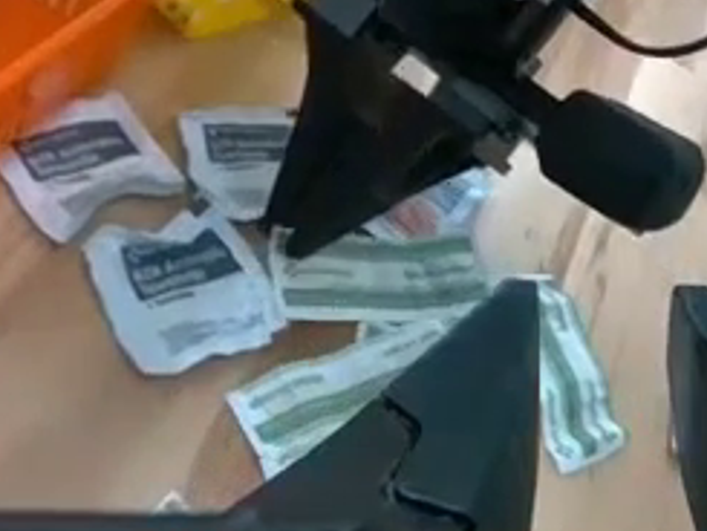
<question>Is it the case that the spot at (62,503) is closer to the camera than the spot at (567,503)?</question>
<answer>Yes</answer>
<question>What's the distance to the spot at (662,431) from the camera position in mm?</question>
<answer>352 mm</answer>
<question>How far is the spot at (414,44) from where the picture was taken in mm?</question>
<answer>277 mm</answer>
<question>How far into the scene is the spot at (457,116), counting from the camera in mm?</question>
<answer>281 mm</answer>
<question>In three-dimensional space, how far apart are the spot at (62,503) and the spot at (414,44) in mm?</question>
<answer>158 mm</answer>
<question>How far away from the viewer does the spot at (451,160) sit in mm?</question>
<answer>324 mm</answer>
